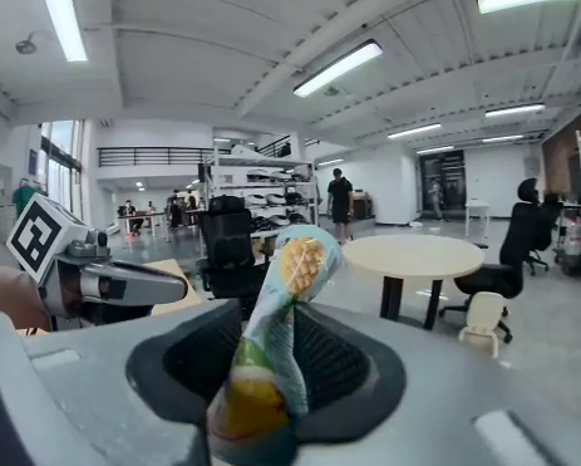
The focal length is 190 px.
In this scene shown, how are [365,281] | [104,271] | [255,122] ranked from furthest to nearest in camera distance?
[255,122] > [365,281] > [104,271]

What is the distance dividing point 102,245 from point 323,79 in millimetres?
2337

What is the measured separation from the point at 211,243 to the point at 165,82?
2202mm

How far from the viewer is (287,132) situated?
358.2 centimetres

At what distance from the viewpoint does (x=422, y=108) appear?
3.01m

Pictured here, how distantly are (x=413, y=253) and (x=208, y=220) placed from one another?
1.56 meters

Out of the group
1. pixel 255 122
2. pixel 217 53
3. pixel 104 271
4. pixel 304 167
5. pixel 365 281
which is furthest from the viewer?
pixel 304 167

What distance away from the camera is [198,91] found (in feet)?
6.72

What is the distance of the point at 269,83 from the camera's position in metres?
1.98

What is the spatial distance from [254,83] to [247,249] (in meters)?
2.24

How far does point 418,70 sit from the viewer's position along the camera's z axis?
185.2 cm

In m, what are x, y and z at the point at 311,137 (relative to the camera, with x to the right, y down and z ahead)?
(0.508, -2.085, 3.883)

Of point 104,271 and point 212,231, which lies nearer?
point 104,271

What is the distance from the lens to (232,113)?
9.031 ft

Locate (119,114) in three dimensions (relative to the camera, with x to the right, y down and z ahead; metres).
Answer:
(-2.344, -1.590, 1.703)

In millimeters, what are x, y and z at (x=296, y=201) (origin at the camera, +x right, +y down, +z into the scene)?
(115, -542, 3275)

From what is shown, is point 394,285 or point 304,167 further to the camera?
point 304,167

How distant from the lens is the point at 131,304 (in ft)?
0.48

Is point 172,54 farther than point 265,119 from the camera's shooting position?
No

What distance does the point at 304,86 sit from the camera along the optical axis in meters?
1.80

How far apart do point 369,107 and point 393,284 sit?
3134mm

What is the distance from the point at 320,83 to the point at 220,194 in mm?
1879

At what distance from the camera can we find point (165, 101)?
205.1 centimetres
